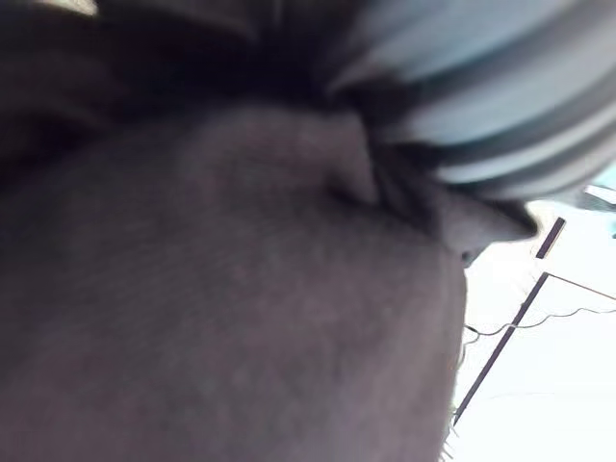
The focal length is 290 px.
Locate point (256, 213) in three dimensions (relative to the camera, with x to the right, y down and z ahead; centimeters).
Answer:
(-1.1, -0.5, 5.4)

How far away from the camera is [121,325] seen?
4.4 centimetres

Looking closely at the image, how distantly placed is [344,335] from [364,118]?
0.045 m

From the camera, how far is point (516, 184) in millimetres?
64

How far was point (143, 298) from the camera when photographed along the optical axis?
46 mm

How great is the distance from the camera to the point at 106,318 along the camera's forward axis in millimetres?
44

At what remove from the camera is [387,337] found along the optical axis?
0.203ft

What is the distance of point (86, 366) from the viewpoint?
1.64 inches

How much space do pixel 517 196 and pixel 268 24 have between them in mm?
63

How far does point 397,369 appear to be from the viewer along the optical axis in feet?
0.208

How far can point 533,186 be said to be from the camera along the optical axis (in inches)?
2.46

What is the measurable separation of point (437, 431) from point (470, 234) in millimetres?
51

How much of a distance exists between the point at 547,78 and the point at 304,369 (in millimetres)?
65

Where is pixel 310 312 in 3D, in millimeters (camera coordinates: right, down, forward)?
(-1, 14, 56)

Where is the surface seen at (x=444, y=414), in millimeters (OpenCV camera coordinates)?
(33, 45, 76)

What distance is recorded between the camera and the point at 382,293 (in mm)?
62

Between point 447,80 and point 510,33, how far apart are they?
1.1 cm

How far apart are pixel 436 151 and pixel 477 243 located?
0.080 feet
